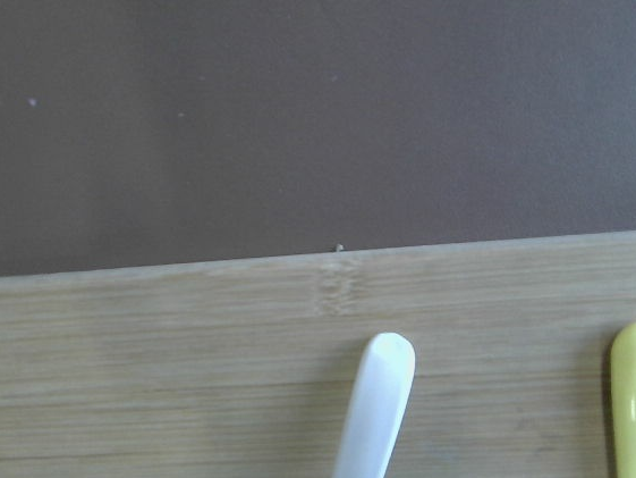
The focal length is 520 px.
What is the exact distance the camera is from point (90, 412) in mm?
183

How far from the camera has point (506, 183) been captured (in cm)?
18.5

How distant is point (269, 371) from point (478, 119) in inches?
4.46

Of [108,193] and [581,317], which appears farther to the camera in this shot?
[108,193]

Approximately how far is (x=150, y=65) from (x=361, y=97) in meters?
0.077

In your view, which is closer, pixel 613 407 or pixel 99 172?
pixel 613 407

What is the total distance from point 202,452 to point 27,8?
0.171 metres

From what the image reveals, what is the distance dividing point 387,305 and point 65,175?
127 millimetres

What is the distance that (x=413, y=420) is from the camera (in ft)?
0.585

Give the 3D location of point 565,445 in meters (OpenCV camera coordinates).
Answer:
(0.082, 0.069, 0.177)

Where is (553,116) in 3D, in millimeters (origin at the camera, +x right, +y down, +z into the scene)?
(81, -42, 183)

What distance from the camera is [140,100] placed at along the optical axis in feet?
0.620

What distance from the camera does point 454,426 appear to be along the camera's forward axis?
0.584 feet

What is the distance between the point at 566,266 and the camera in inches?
6.74

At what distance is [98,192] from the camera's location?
193 millimetres

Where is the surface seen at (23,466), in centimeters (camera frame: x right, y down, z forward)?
(-10.6, 8.2, 18.6)

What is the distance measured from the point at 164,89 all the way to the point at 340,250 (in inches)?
3.40

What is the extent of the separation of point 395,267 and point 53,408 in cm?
13.0

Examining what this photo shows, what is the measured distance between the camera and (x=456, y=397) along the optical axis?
177 mm

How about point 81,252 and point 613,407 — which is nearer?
point 613,407

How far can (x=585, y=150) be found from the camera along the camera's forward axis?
183 mm
